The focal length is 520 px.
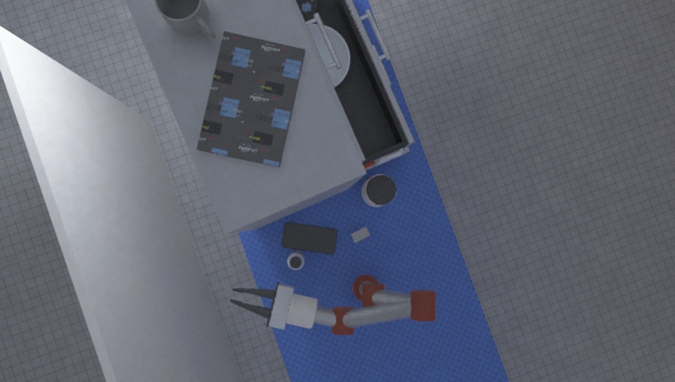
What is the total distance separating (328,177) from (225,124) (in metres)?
0.20

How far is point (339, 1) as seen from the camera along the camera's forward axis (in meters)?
1.09

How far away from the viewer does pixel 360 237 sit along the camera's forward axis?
1.40 meters

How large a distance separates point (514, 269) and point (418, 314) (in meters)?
1.29

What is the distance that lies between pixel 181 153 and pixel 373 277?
1172 millimetres

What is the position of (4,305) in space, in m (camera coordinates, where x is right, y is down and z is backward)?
(-1.361, 0.470, -2.112)

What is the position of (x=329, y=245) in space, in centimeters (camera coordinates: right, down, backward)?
(-2.0, 14.7, -139.9)

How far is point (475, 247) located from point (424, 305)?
47.70 inches

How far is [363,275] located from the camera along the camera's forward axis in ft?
4.52

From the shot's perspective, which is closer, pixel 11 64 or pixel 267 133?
pixel 267 133

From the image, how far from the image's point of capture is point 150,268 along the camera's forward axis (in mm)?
1534

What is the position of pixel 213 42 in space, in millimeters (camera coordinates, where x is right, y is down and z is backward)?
(-224, -269, -936)

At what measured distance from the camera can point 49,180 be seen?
1.11 metres

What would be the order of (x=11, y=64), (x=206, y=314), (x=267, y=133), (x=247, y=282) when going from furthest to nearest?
(x=247, y=282)
(x=206, y=314)
(x=11, y=64)
(x=267, y=133)

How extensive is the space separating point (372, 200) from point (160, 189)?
1.00 m

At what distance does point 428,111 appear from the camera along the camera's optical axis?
7.386ft

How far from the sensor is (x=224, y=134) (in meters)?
0.91

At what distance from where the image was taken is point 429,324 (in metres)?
1.41

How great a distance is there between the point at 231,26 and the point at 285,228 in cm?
60.9

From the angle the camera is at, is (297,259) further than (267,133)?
Yes

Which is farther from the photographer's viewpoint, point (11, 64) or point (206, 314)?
point (206, 314)

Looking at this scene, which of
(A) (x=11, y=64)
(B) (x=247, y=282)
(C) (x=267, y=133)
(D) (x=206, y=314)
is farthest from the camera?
(B) (x=247, y=282)

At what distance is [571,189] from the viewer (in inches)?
89.14
